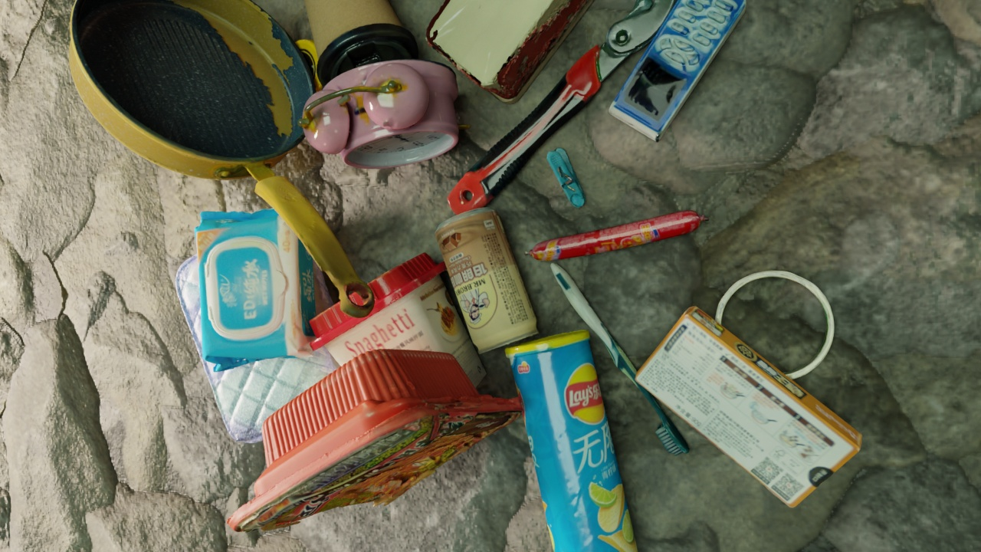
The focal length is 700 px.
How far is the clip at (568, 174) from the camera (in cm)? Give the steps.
Edge pixels: (553, 150), (581, 206)
Real size ≈ 5.3 cm
Size in pixels = sqrt((581 - 553)^2 + (206 - 150)^2) = 63 px
Distance = focal length * real size / size in pixels = 700 * 5.3 / 63 = 58.9 cm
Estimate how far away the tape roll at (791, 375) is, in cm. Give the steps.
Edge pixels: (733, 283), (826, 354)
Real size ≈ 9.1 cm
Size in pixels = sqrt((826 - 733)^2 + (354 - 283)^2) = 117 px
Distance = focal length * real size / size in pixels = 700 * 9.1 / 117 = 54.4 cm
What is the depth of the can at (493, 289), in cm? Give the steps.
Edge pixels: (462, 213), (510, 344)
Real size ≈ 12.0 cm
Size in pixels = sqrt((510 - 462)^2 + (344 - 213)^2) = 140 px
Distance = focal length * real size / size in pixels = 700 * 12.0 / 140 = 60.0 cm
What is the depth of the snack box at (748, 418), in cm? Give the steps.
Edge pixels: (664, 337), (831, 474)
Real size ≈ 16.6 cm
Size in pixels = sqrt((831 - 664)^2 + (474 - 337)^2) = 216 px
Distance = focal length * real size / size in pixels = 700 * 16.6 / 216 = 53.8 cm
